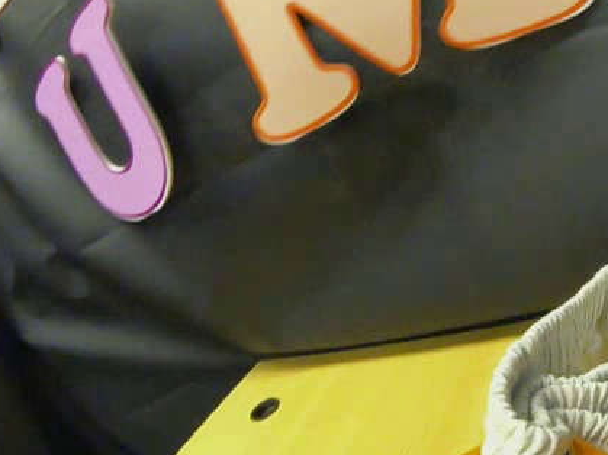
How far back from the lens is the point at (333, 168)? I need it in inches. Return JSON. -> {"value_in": 17.5}
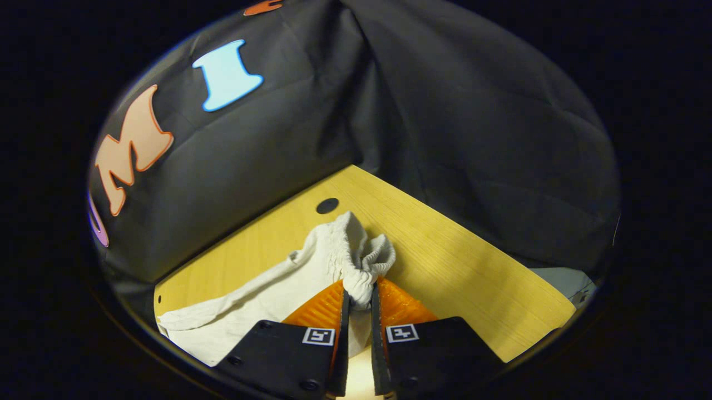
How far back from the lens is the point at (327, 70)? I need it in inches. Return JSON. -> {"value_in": 14.5}
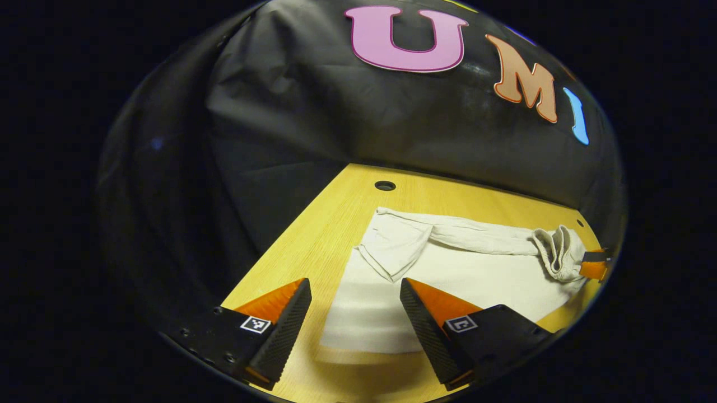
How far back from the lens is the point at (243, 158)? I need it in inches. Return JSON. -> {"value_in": 17.7}
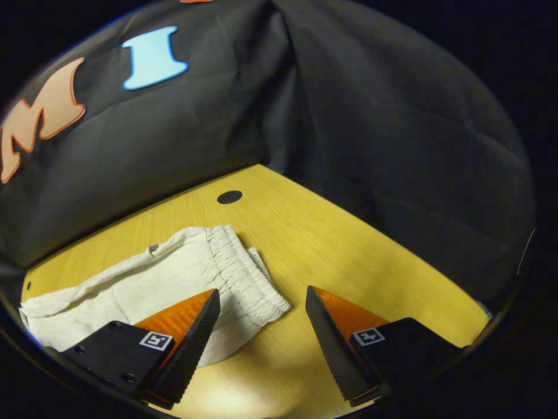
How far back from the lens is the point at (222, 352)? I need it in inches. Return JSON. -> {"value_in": 4.0}
